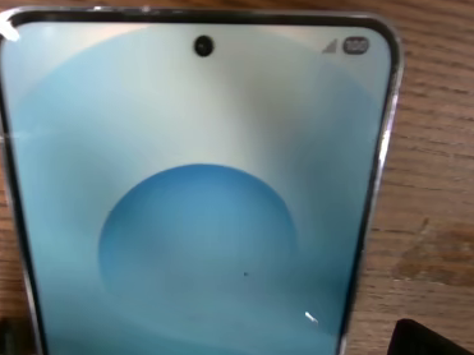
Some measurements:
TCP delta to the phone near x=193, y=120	0 cm to the left, 5 cm up, 1 cm forward
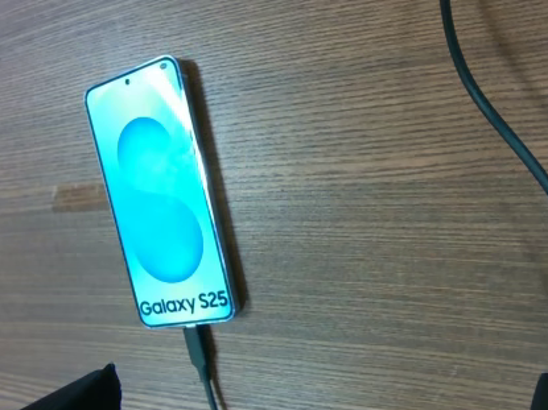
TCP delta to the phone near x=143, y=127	10 cm to the left, 3 cm up, 17 cm forward
